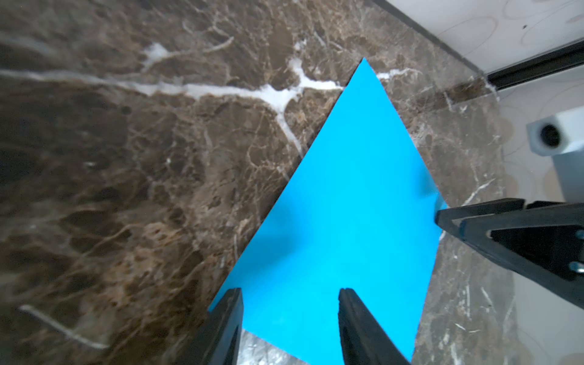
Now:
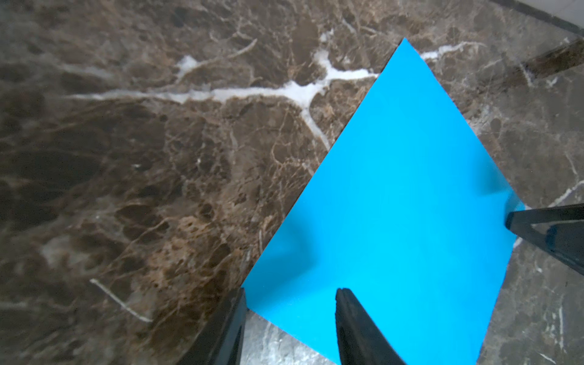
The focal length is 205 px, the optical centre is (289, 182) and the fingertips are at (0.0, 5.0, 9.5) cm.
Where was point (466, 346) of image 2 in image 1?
[407, 325]
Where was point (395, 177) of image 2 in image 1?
[358, 181]
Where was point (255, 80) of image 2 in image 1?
[231, 79]
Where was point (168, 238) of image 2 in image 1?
[131, 248]
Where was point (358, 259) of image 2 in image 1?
[327, 258]
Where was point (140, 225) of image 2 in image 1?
[93, 234]
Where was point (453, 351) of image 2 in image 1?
[399, 332]
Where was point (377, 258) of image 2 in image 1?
[342, 256]
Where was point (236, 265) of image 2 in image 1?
[209, 273]
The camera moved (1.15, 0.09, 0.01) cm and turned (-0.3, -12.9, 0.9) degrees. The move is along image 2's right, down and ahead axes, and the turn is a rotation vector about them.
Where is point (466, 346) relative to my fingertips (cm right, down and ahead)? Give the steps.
In image 1: (407, 325)
Lens distortion: small, but non-square pixels can throw off triangulation
Depth by eye ≈ 15.4 cm
Right of the camera ≈ 13.4 cm
Down from the camera ≈ 11.6 cm
From the fingertips = (right, down, depth) - fingertips = (13.4, 11.6, 15.4) - (0.0, 5.0, 9.5) = (13.4, 6.6, 5.9) cm
Is that point where the fingertips would close? no
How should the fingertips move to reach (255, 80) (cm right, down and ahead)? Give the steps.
In image 1: (231, 79)
Lens distortion: small
With the camera's turn undone = (231, 79) rotated by (0.3, 12.9, -0.9) degrees = (277, 82)
Shift in x = 277 - 255 = 22 px
Pixels from centre = 277 - 289 = -12 px
Depth = (focal length · move right - pixels from centre · move ahead) / shift = (205 · 1.15 - (-12) · 0.01) / 22 = (235.75 - (-0.12)) / 22 = 235.87 / 22 = 10.7 cm
Right of the camera ≈ -1.8 cm
Down from the camera ≈ -5.0 cm
From the fingertips = (right, down, depth) - fingertips = (-1.8, -5.0, 10.7) - (0.0, 5.0, 9.5) = (-1.8, -10.0, 1.2) cm
Is that point where the fingertips would close? no
